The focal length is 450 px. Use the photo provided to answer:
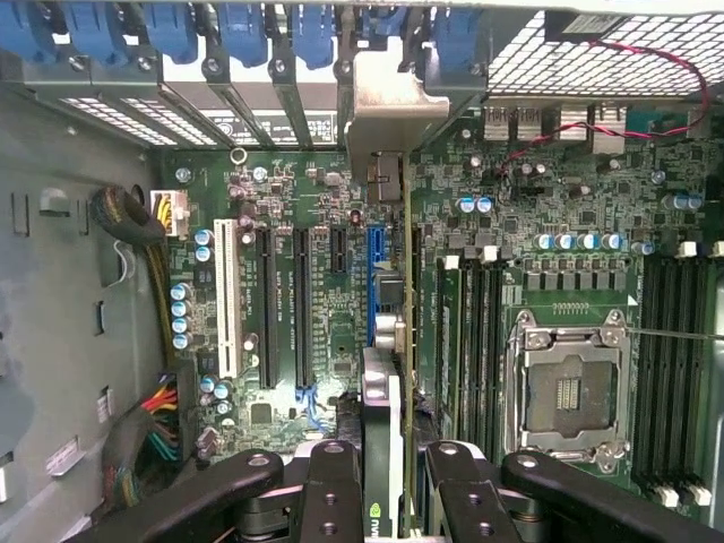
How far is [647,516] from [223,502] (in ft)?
0.258

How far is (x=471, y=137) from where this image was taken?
0.801 feet

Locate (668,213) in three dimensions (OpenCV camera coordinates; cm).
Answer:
(18.1, -3.7, 25.9)

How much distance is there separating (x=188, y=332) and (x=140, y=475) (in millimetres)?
77

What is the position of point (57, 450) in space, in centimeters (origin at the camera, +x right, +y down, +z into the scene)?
(-11.1, 6.4, 16.1)

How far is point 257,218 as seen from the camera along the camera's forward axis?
0.247 meters

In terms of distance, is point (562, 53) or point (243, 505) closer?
point (243, 505)

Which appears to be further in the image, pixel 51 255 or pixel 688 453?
pixel 688 453

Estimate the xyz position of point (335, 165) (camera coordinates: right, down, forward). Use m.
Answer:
(-0.014, -0.062, 0.247)

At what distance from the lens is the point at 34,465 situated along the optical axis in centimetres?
14.8

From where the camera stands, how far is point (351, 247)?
0.824 feet

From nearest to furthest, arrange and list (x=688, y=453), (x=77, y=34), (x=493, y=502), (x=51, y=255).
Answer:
(x=493, y=502) → (x=77, y=34) → (x=51, y=255) → (x=688, y=453)

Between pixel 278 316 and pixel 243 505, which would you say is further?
pixel 278 316

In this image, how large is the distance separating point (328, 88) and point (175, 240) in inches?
5.54

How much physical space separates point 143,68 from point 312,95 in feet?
0.175

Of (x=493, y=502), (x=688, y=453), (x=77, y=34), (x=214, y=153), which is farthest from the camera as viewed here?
(x=688, y=453)

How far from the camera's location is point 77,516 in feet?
0.561

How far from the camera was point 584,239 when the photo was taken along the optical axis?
25.0 cm

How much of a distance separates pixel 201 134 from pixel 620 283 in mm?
239

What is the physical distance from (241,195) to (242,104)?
81 mm

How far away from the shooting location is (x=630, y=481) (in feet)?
0.902

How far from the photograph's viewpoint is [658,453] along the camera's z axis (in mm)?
271

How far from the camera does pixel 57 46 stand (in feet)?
0.426
